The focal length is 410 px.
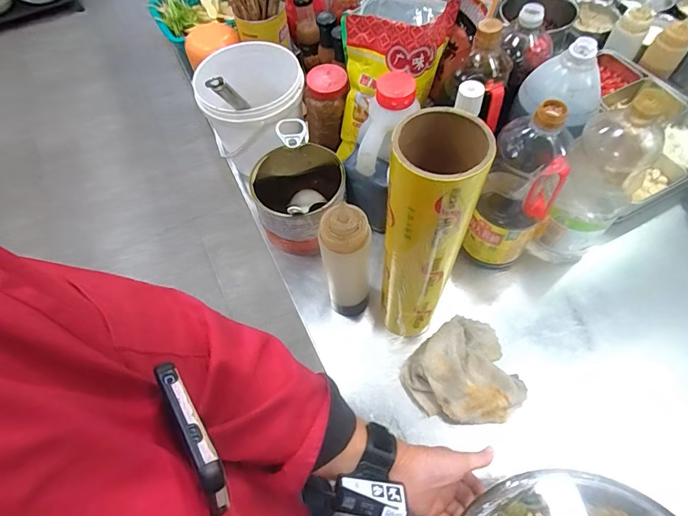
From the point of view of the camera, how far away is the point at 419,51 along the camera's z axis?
58.8 cm

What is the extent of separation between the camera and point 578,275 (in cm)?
68.7

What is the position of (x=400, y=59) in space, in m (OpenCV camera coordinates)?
(0.084, -0.294, 0.603)

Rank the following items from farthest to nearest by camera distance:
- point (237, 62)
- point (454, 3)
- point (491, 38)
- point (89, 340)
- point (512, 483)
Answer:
point (237, 62) > point (454, 3) > point (491, 38) > point (512, 483) > point (89, 340)

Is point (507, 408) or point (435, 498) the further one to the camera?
point (507, 408)

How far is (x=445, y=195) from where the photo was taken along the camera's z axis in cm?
33.6

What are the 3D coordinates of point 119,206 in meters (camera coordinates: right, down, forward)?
(-1.040, -0.237, 1.881)

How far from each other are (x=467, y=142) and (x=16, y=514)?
382 mm

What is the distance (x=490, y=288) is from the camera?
719 mm

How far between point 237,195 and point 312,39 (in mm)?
1047

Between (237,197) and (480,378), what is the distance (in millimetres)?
1500

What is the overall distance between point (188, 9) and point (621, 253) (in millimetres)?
1080

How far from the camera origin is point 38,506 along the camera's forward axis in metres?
0.163

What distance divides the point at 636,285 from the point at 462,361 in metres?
0.334

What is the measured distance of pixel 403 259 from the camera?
451mm

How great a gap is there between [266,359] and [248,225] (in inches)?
57.69

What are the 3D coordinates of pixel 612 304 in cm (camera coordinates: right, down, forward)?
(43.9, 7.7, 66.1)

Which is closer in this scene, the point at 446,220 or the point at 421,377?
the point at 446,220

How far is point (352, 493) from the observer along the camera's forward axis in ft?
1.267

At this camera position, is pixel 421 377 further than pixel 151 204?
No

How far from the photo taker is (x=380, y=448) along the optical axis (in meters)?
0.430

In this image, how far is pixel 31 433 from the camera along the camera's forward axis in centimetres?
17.0

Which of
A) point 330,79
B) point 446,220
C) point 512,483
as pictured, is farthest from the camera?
point 330,79
